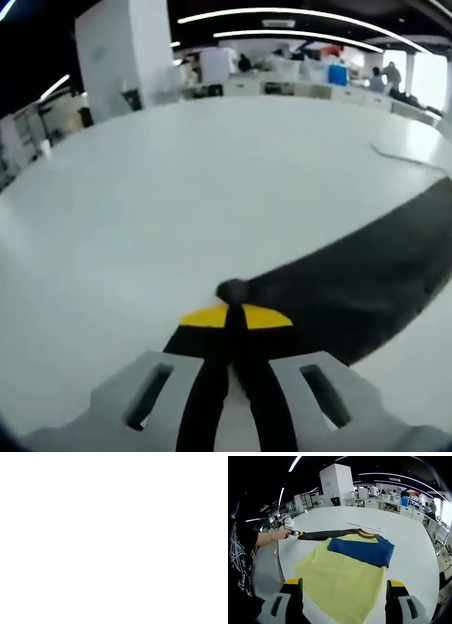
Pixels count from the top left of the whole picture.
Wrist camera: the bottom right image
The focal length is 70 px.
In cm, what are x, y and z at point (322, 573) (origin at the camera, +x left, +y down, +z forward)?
(8.0, 10.8, 25.9)

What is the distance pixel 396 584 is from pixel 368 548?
25.8 cm

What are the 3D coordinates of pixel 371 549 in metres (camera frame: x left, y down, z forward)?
(-0.127, 0.017, 0.314)

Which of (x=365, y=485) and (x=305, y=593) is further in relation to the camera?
(x=365, y=485)

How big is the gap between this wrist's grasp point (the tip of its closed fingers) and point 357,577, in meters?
0.122

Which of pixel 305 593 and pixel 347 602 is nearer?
pixel 347 602

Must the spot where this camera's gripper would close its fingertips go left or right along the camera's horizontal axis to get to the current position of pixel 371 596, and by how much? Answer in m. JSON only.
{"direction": "right", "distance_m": 0.071}

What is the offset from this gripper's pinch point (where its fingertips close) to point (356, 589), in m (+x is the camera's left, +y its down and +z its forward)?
(-0.029, 0.082, 0.071)

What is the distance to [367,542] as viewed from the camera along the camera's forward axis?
356mm

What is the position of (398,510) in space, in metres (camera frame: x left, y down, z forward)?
(-3.156, -2.040, 3.015)

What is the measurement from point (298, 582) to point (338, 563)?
0.210m

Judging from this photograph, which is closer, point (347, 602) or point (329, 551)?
point (347, 602)

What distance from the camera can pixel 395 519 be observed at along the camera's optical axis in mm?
558

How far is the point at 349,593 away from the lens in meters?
0.192

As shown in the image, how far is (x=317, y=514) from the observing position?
1.042m

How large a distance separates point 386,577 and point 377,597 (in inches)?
3.05

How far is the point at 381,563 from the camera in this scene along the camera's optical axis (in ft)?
0.806

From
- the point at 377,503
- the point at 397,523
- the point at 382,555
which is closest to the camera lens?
the point at 382,555

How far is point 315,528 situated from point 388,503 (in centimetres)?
440.5

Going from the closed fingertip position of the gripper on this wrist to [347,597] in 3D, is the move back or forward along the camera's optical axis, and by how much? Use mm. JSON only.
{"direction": "forward", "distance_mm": 56}

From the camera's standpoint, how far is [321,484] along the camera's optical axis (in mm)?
2354

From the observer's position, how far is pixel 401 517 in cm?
59.2

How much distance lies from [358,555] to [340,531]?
0.232m

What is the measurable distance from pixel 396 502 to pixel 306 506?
604.4 centimetres

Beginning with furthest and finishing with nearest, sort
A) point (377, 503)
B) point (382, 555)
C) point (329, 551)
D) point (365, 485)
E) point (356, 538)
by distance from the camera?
1. point (365, 485)
2. point (377, 503)
3. point (356, 538)
4. point (329, 551)
5. point (382, 555)

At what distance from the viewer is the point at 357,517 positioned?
65.7cm

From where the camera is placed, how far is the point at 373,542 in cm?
34.8
